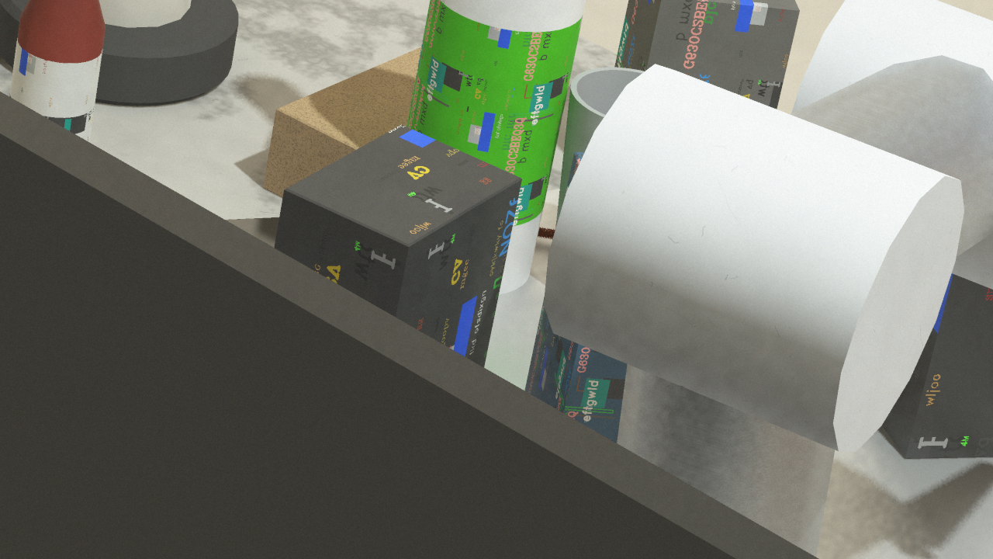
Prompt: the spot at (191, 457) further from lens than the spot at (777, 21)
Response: No.

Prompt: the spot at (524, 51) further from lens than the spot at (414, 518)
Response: Yes.

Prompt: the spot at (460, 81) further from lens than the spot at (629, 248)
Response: Yes.

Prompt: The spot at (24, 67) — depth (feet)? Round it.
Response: 7

